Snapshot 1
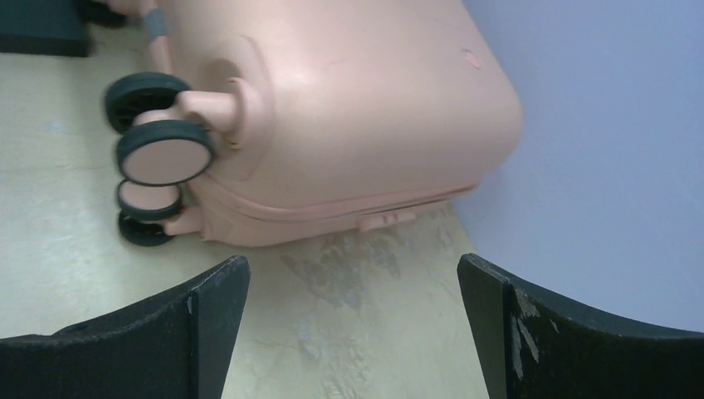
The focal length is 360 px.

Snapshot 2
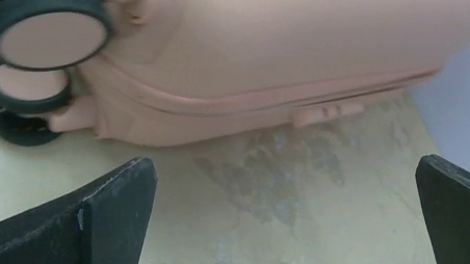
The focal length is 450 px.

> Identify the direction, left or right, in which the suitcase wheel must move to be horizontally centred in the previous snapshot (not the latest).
right
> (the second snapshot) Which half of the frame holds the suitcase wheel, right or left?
left
